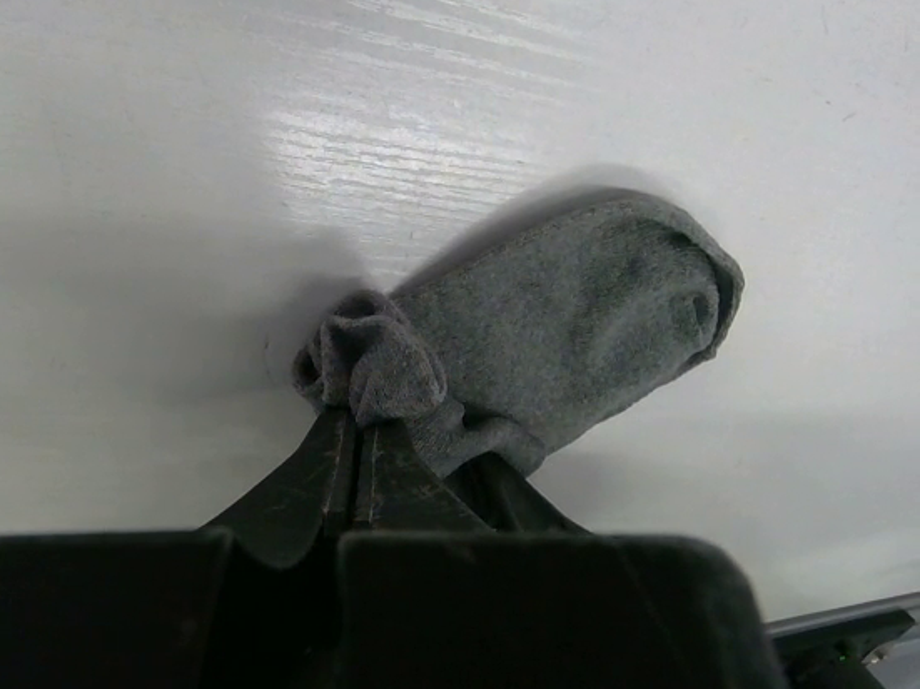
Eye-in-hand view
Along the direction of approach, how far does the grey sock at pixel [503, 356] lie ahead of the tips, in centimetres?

1.9 cm more.

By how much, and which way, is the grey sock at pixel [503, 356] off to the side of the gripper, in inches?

I'd say 1.4 in to the right.

